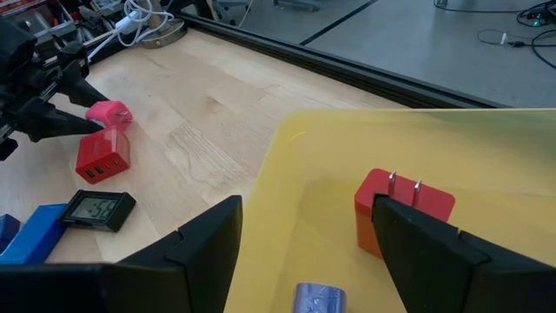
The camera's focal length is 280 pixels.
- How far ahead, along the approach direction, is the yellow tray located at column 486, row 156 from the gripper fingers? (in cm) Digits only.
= 7.5
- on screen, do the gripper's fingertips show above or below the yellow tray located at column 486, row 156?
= below
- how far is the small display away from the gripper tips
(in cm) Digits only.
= 23.0
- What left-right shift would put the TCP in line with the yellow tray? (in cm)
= right by 12.5
